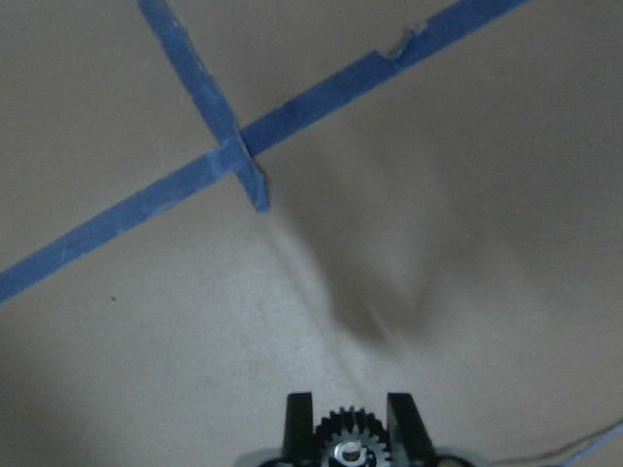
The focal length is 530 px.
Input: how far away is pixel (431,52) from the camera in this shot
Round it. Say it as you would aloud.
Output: Sixteen centimetres
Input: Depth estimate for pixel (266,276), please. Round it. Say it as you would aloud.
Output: Nineteen centimetres
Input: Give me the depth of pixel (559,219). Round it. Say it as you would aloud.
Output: Seventeen centimetres
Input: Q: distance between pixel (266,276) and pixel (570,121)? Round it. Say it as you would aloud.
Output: Eleven centimetres
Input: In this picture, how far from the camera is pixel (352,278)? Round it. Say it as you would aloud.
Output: Eighteen centimetres
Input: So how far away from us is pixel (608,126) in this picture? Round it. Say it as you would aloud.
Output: Sixteen centimetres
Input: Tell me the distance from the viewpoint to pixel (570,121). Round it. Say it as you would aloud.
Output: Sixteen centimetres
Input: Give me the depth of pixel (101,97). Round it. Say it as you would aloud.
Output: Eighteen centimetres
